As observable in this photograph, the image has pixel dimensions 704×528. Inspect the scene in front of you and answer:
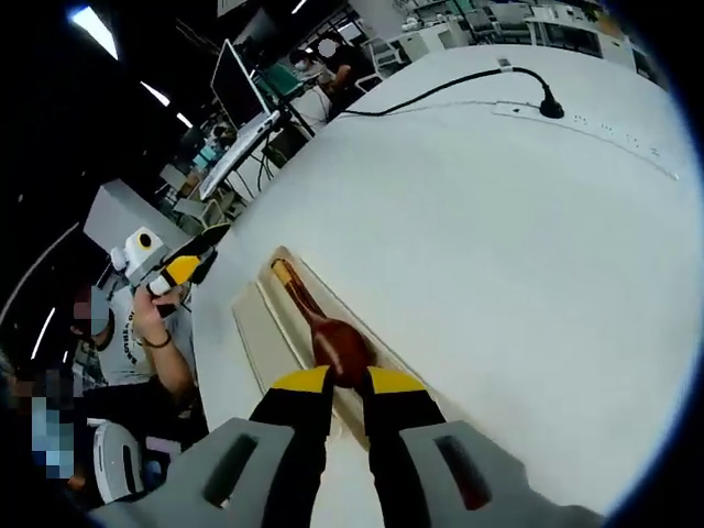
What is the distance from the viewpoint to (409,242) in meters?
0.197

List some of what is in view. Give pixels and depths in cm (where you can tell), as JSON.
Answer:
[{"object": "case", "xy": [354, 321]}, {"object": "lid", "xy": [259, 330], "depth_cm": 24.6}, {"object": "plug", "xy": [550, 108]}, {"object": "brown wooden spoon", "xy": [330, 330], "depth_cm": 15.8}]

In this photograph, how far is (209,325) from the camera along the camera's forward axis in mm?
330

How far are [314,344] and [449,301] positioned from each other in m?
0.101

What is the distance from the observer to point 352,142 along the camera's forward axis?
0.384 m

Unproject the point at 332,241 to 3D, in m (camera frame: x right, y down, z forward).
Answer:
(-0.018, -0.024, 0.256)

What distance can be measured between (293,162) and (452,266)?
0.470m

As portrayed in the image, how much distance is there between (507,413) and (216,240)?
372 millimetres

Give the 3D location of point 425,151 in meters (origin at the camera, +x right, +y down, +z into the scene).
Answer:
(0.094, -0.139, 0.255)

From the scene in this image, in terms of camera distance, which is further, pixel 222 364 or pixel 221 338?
pixel 221 338

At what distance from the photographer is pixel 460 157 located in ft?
0.706

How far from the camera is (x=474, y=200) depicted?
17.9 centimetres

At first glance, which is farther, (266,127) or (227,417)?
(266,127)

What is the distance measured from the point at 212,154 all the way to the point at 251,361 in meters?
4.120

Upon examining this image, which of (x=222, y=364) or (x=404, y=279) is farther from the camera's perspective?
(x=222, y=364)

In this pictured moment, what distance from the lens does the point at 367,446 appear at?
0.398ft

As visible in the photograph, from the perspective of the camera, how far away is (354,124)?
435 mm

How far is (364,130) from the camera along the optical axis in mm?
389
